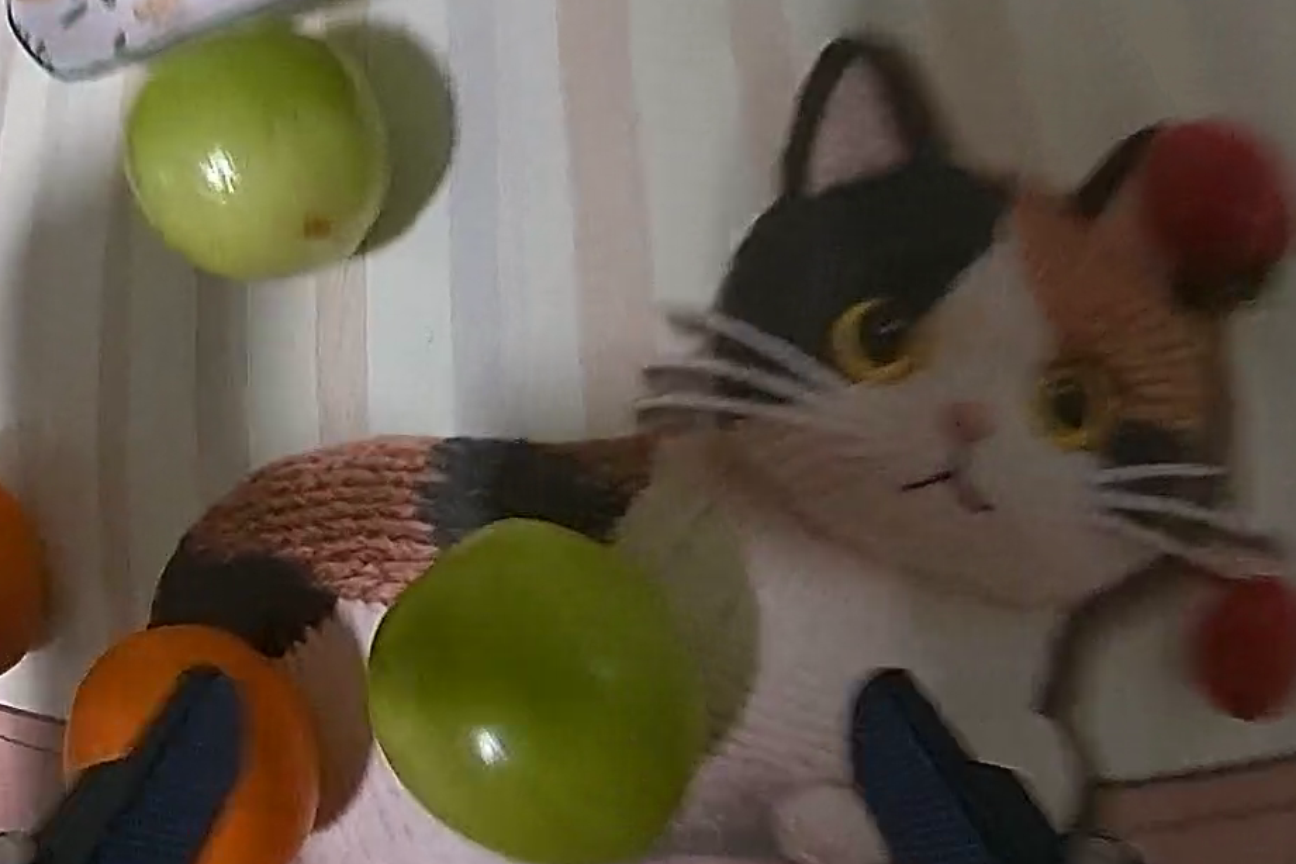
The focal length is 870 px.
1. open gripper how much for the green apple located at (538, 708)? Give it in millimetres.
56
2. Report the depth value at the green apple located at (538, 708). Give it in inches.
5
